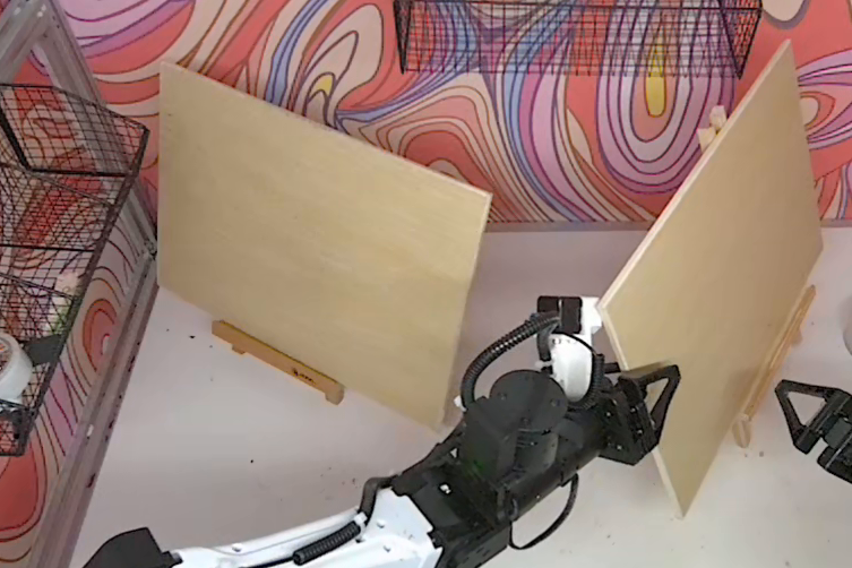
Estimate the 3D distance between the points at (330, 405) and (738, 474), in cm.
50.1
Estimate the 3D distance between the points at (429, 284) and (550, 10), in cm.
39.2
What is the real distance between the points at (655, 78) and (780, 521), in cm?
57.8
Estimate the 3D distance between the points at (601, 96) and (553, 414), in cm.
63.0
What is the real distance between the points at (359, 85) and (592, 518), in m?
0.622
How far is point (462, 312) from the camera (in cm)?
87.2
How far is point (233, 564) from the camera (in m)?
0.484
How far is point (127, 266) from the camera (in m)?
1.217
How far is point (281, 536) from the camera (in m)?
0.518
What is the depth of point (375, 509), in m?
0.566
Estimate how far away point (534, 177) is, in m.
1.200
